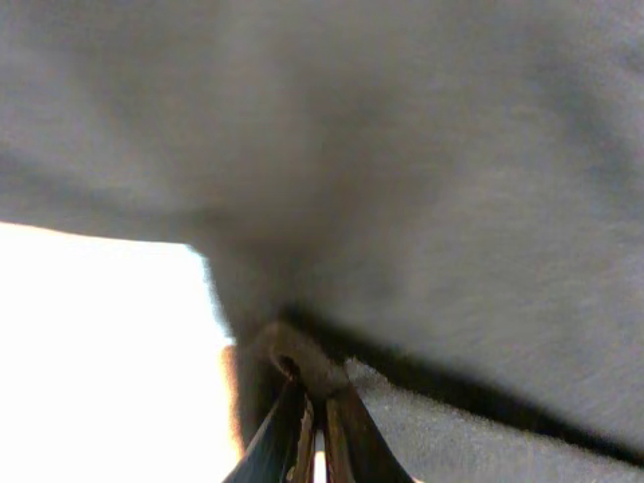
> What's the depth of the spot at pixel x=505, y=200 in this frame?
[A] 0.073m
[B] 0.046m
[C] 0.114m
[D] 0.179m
C
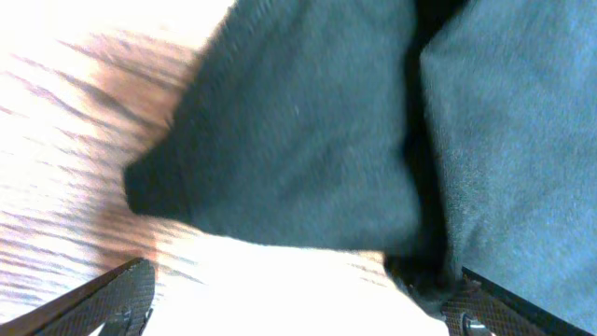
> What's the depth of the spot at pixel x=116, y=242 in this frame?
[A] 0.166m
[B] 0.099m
B
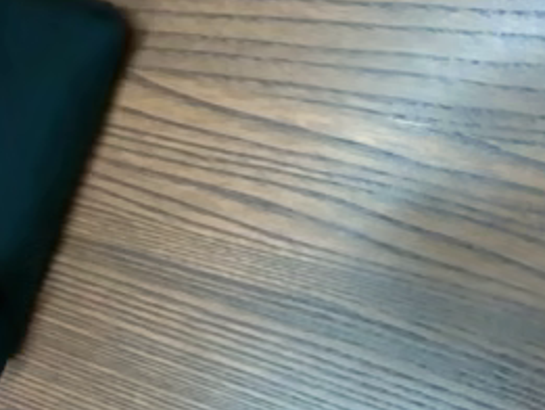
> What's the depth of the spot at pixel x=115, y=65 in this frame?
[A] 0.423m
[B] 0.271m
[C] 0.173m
B
